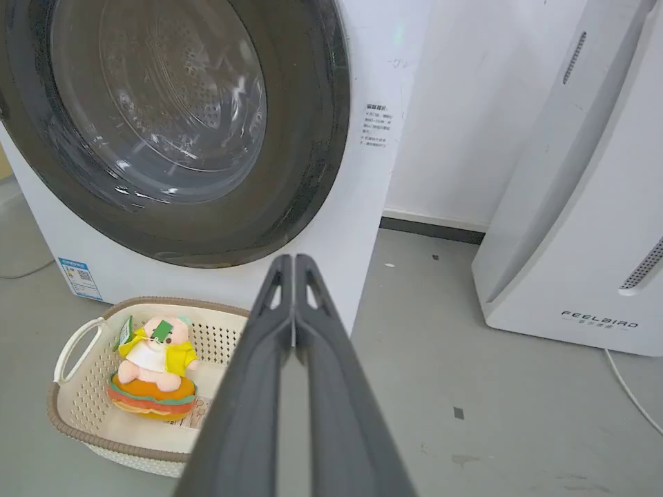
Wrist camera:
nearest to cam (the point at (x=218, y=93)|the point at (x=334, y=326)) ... The point at (x=334, y=326).
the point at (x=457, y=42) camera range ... 755 mm.
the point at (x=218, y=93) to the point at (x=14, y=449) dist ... 635 mm.
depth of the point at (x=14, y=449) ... 463 mm.
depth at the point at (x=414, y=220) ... 1042 mm.
